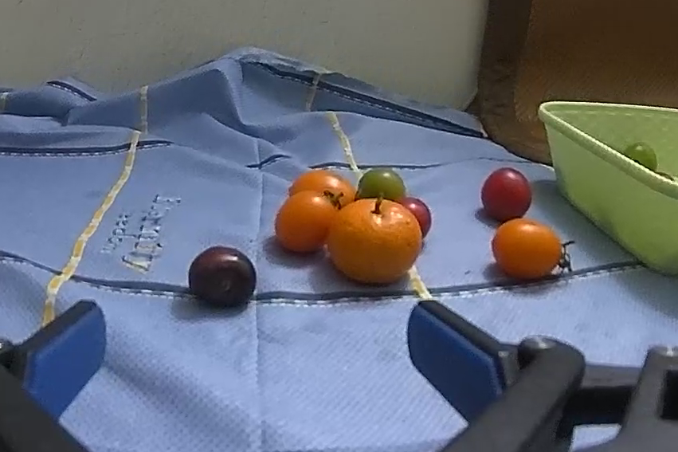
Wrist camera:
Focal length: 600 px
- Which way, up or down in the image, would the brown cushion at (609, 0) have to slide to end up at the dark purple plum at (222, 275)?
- Down.
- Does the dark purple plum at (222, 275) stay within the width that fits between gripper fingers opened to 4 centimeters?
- Yes.
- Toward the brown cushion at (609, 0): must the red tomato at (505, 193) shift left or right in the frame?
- Right.
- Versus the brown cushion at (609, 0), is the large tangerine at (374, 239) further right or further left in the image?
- Left.
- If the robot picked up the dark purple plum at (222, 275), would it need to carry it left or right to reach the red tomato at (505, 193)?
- Right.
